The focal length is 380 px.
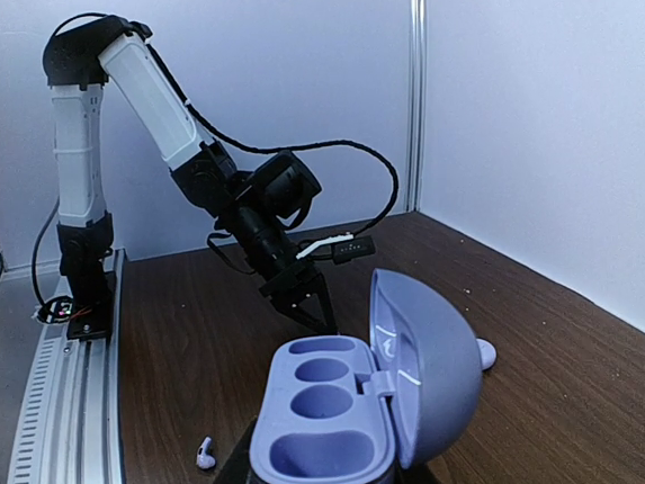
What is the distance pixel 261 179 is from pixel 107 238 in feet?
0.850

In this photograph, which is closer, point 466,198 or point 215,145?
point 215,145

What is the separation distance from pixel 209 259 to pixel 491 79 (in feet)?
2.176

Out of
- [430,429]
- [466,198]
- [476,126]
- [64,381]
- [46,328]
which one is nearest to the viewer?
[430,429]

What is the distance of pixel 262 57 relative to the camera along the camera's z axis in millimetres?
707

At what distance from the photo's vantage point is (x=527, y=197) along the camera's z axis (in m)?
0.663

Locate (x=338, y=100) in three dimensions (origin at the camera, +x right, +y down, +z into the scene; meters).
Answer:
(0.036, -0.314, 0.812)

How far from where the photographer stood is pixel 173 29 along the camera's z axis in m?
0.613

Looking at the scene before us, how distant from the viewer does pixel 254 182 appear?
17.56 inches

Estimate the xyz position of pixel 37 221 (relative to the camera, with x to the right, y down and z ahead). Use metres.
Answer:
(-0.573, -0.039, 0.620)

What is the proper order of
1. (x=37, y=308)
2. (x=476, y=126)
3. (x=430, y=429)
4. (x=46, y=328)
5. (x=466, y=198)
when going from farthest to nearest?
(x=466, y=198)
(x=476, y=126)
(x=37, y=308)
(x=46, y=328)
(x=430, y=429)

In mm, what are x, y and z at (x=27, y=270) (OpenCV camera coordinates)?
(-602, 62, 618)

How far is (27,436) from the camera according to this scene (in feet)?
0.940

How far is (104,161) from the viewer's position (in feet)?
2.113

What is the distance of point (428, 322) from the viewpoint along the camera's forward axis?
7.4cm

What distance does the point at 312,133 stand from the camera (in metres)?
0.815

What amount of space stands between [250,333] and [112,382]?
193mm

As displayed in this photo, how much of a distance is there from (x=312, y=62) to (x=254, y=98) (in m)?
0.150

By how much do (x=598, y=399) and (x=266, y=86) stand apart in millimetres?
776

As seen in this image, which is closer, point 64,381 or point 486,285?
point 64,381

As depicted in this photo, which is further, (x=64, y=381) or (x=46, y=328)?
(x=46, y=328)

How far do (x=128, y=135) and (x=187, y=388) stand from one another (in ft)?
1.647

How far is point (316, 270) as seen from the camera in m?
0.449
